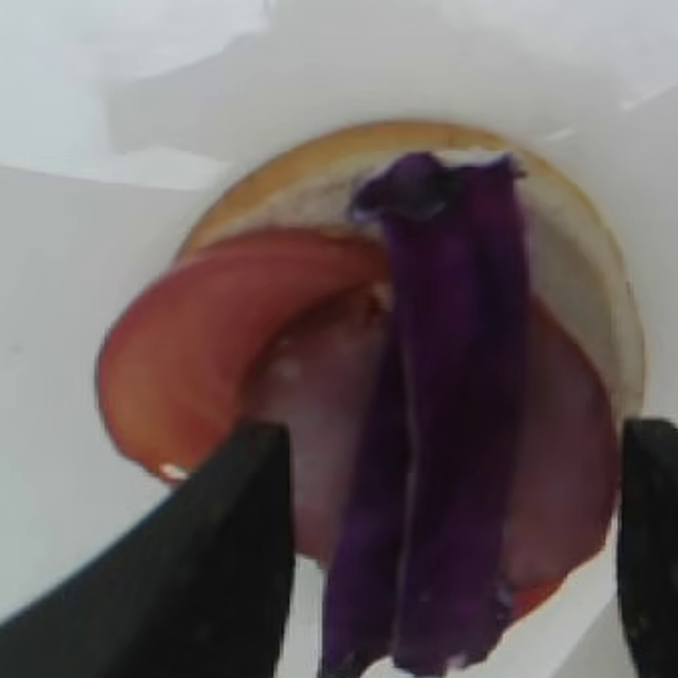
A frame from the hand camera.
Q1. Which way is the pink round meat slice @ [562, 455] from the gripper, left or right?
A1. Right.

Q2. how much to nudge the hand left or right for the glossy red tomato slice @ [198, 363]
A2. Left by 4.2 centimetres.

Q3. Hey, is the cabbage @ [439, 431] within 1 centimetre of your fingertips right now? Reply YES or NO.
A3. NO.

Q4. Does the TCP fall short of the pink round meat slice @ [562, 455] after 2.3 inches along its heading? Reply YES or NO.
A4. NO.

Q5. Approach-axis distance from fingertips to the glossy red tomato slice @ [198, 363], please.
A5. About 4.3 centimetres.

